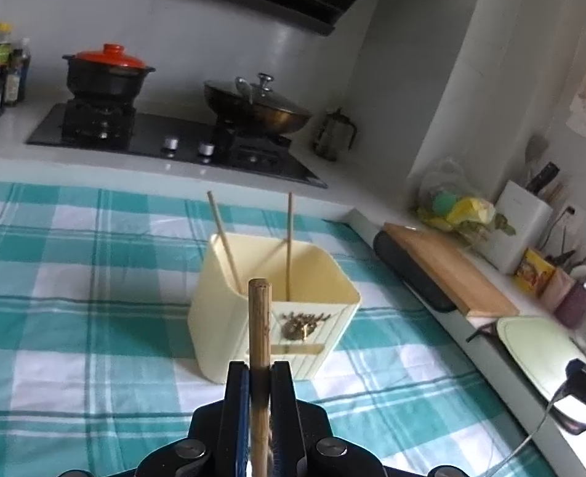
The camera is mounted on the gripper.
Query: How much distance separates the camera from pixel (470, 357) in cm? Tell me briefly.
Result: Along the camera's viewing axis, pixel (470, 357) is 61.0 centimetres out.
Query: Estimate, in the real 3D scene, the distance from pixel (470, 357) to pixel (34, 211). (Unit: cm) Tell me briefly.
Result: Between pixel (470, 357) and pixel (34, 211), the distance is 81.0 centimetres.
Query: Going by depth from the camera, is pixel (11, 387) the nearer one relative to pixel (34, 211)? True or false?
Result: True.
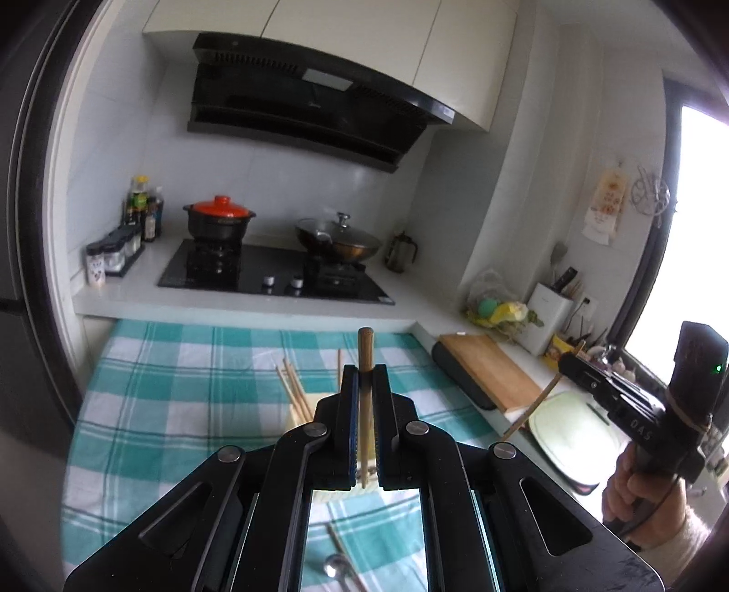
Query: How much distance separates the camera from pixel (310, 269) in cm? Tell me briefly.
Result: Along the camera's viewing axis, pixel (310, 269) is 99.7 centimetres out.
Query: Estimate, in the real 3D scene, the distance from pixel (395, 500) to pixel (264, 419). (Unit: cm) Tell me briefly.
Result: Between pixel (395, 500) and pixel (264, 419), the distance is 27.4 centimetres.
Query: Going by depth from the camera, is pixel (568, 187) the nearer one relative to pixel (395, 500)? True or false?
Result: False.
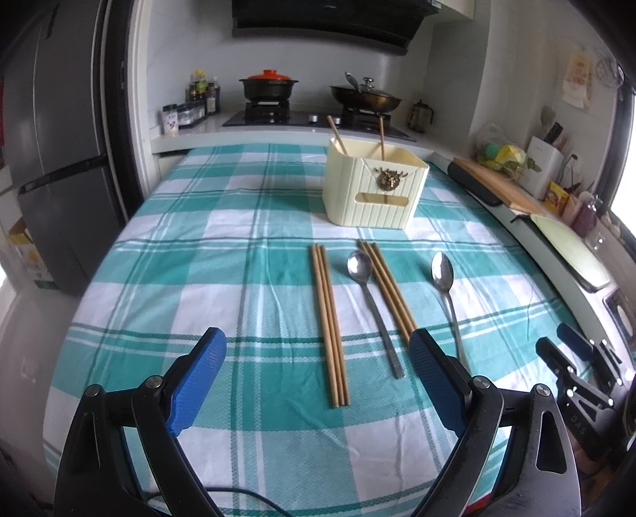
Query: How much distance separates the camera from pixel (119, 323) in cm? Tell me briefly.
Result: Along the camera's viewing axis, pixel (119, 323) is 22.1 centimetres out.
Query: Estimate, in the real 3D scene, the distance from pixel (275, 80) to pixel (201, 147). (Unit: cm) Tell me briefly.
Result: Between pixel (275, 80) and pixel (201, 147), the distance is 40.0 centimetres.
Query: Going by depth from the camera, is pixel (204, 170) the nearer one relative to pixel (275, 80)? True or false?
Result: True.
